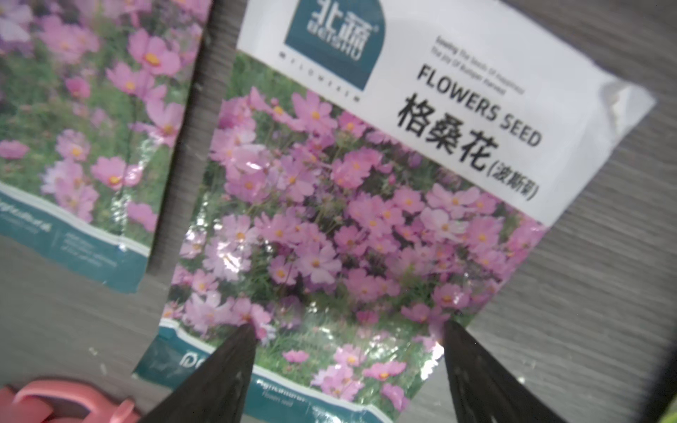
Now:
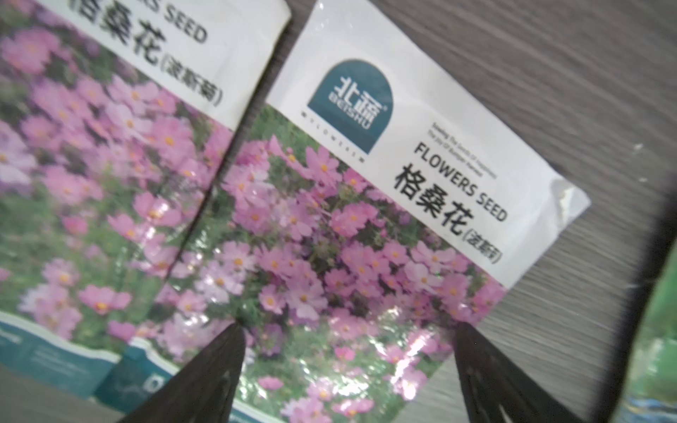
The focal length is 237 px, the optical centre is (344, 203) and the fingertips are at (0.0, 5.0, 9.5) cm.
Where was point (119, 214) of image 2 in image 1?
[116, 64]
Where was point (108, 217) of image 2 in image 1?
[107, 71]
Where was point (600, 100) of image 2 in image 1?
out of view
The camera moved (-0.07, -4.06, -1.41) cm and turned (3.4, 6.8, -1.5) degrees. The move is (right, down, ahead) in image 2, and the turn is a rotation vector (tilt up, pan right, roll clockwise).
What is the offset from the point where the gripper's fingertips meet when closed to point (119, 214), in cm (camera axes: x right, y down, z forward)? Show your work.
Same point in image 1: (116, 64)
Lens distortion: small
With the camera's turn undone = (116, 64) rotated by (-3.4, -6.8, 1.5) degrees = (69, 59)
Disparity in y = 59 - 214 = -155 px
Pixels from centre = 59 - 203 = -144 px
Depth = (focal length · move down - pixels from centre · move ahead) / disparity = (237 · (-4.06) - (-144) · (-1.41)) / (-155) = (-962.22 - 203.04) / (-155) = -1165.26 / (-155) = 7.5 cm
Right of the camera = (x - centre x) · depth / focal length = (119 - 344) · 7.5 / 237 = -7.1 cm
Down from the camera = (y - centre y) · depth / focal length = (214 - 203) · 7.5 / 237 = 0.3 cm
Offset = (right, down, depth) - fingertips = (-7.1, 0.3, 7.5) - (0.0, 5.0, 9.5) = (-7.1, -4.7, -2.0) cm
Between the fingers? no
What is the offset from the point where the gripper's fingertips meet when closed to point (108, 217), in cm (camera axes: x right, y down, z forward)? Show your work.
Same point in image 1: (107, 71)
Lens distortion: small
With the camera's turn undone = (107, 71) rotated by (-3.4, -6.8, 1.5) degrees = (57, 65)
Disparity in y = 65 - 217 = -152 px
Pixels from centre = 65 - 203 = -138 px
Depth = (focal length · move down - pixels from centre · move ahead) / disparity = (237 · (-4.06) - (-138) · (-1.41)) / (-152) = (-962.22 - 194.58) / (-152) = -1156.8 / (-152) = 7.6 cm
Right of the camera = (x - centre x) · depth / focal length = (108 - 344) · 7.6 / 237 = -7.6 cm
Down from the camera = (y - centre y) · depth / focal length = (217 - 203) · 7.6 / 237 = 0.4 cm
Offset = (right, down, depth) - fingertips = (-7.6, 0.4, 7.6) - (0.0, 5.0, 9.5) = (-7.6, -4.6, -1.9) cm
Between the fingers? no
